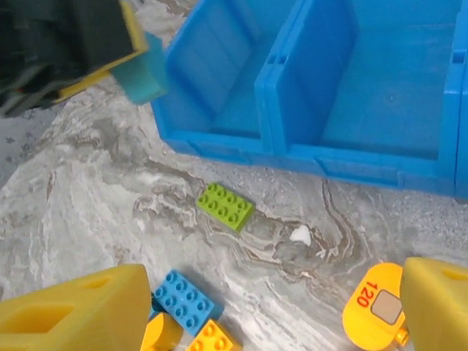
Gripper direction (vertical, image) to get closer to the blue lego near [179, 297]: down.
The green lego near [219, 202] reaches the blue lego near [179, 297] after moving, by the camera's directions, 3 centimeters to the left, 8 centimeters down and 6 centimeters back.
